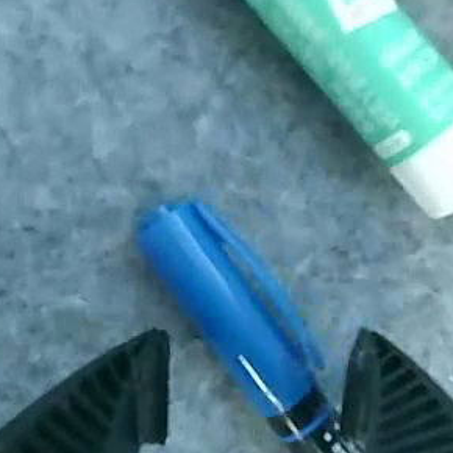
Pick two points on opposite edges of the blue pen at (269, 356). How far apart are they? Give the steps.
True span ≈ 1.5 cm
Endpoints: (236, 381), (307, 330)
Span in the image = √((307 − 236)² + (381 − 330)²) = 87 px
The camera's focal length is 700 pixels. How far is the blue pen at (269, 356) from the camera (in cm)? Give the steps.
Distance = focal length × true span ÷ span in the image = 700 × 1.5 ÷ 87 = 12.1 cm
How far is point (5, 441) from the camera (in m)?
0.09
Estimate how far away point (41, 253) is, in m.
0.12
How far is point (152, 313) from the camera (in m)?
0.13
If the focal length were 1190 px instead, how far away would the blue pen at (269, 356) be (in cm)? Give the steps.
Distance = focal length × true span ÷ span in the image = 1190 × 1.5 ÷ 87 = 20.5 cm
